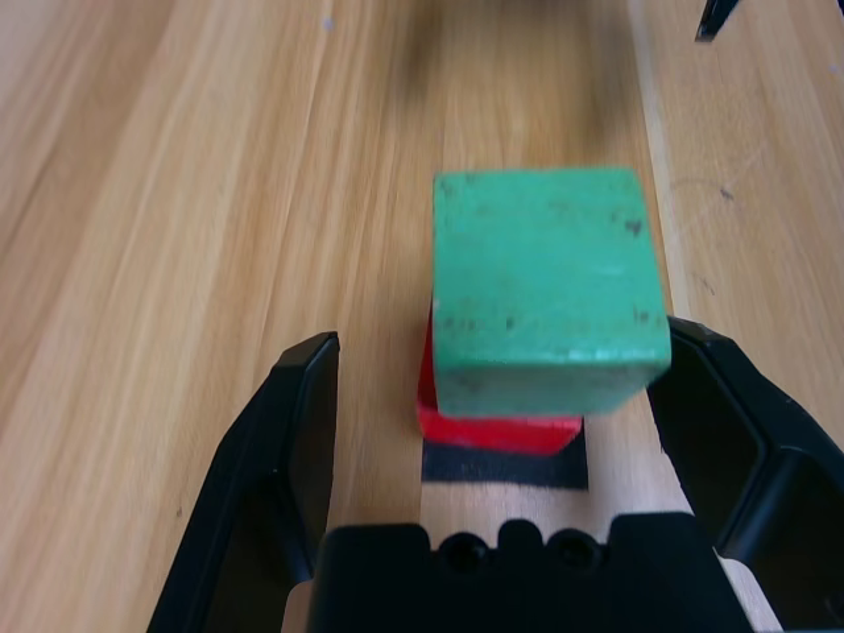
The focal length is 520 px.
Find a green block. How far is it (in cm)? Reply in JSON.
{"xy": [543, 284], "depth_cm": 9.2}
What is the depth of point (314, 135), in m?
0.213
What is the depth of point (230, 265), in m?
0.188
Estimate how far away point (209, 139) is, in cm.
21.4
